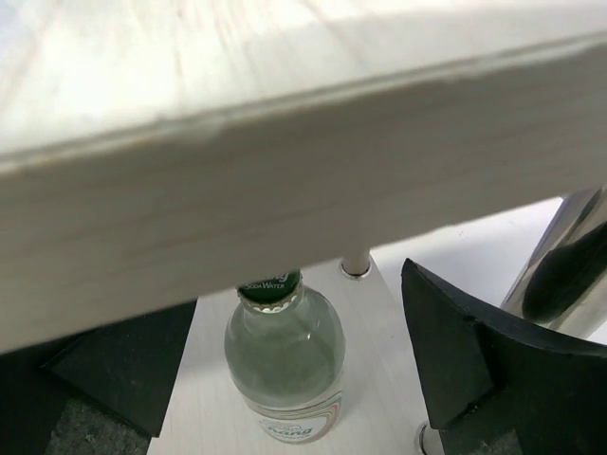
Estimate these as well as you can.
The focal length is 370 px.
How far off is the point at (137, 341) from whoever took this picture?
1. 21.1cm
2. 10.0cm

2

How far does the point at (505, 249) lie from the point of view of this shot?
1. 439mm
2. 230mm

1

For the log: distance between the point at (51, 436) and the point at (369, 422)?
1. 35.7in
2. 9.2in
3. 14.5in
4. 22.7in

2

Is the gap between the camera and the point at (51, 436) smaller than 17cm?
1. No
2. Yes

2

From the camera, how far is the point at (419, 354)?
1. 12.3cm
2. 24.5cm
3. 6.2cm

1

